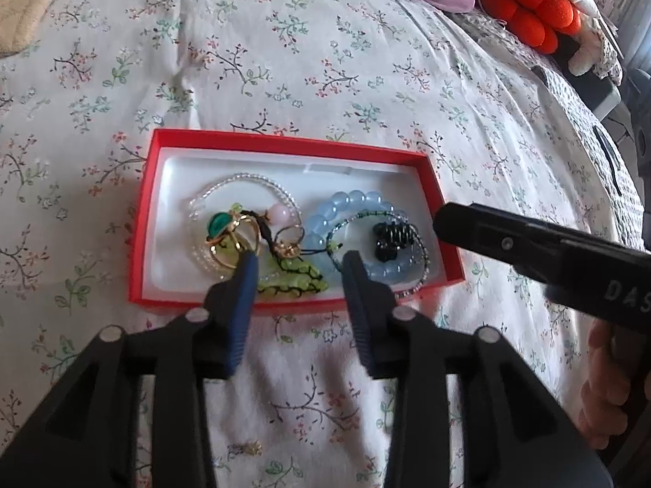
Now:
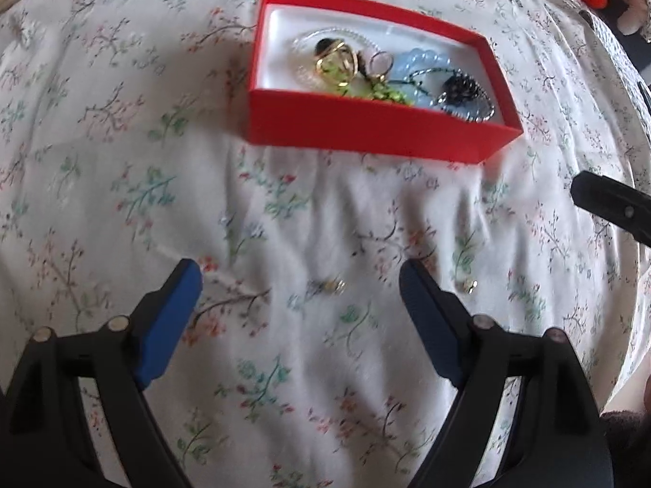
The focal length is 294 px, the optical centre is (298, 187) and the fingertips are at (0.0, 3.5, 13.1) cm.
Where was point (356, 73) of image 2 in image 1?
[260, 244]
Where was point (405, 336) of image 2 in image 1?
[332, 479]
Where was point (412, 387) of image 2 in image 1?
out of view
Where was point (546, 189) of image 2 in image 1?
[494, 304]
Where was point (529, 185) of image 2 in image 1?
[473, 307]
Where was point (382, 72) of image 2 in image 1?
[292, 243]
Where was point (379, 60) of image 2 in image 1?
[287, 234]
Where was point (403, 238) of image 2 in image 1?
[324, 402]
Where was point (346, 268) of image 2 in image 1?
[265, 433]
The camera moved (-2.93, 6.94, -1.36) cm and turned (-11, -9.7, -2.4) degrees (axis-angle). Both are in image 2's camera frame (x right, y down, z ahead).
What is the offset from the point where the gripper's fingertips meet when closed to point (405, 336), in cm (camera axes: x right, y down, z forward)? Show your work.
Match in image 1: (332, 479)
Lens distortion: too large to triangulate
Depth by eye ≈ 15.1 cm
Right of the camera ≈ 6.4 cm
Down from the camera ≈ 8.9 cm
From the fingertips = (right, down, depth) - fingertips = (6.4, 8.9, 15.1) - (0.0, 3.5, 13.1) = (6.4, 5.4, 2.0) cm
Is that point where the fingertips would close? no
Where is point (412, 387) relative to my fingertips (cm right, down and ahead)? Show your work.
Match in image 1: out of view, so can't triangulate
Depth by eye ≈ 13.6 cm
Right of the camera ≈ 6.8 cm
Down from the camera ≈ 12.0 cm
From the fingertips = (right, down, depth) - fingertips = (6.8, 12.0, 13.6) - (0.0, 3.5, 13.1) = (6.8, 8.5, 0.5) cm
Is that point where the fingertips would close? no
